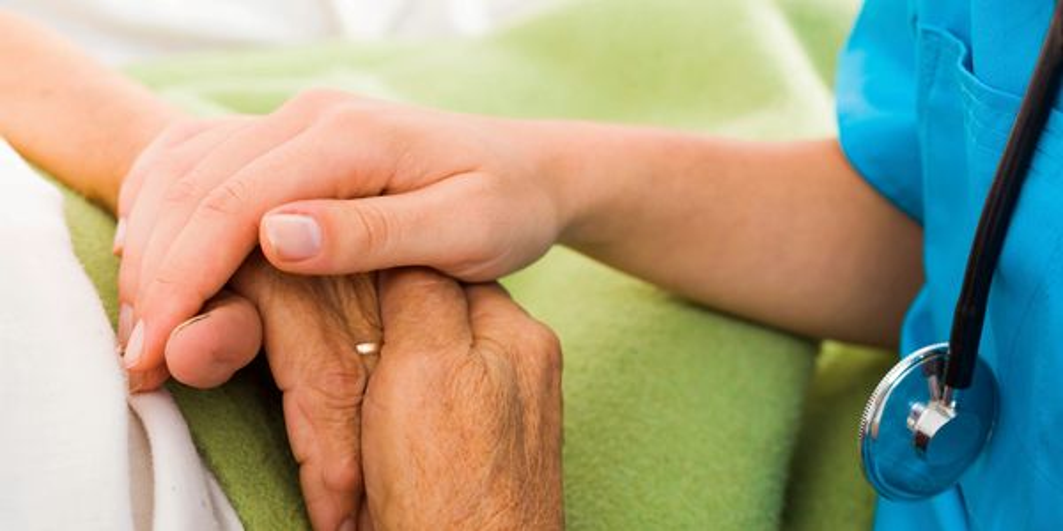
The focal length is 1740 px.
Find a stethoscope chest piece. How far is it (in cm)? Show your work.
Position in the image: (925, 427)
Edge pixels: (879, 492), (978, 360)
Size in pixels = √((978 - 879)² + (492 - 360)²) = 165 px
Physical size ≈ 4.5 cm
Distance from the camera = focal length × physical size / size in pixels = 1740 × 4.5 / 165 = 47.5 cm
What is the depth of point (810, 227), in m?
0.600
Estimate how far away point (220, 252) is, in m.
0.470
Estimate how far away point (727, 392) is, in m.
0.591
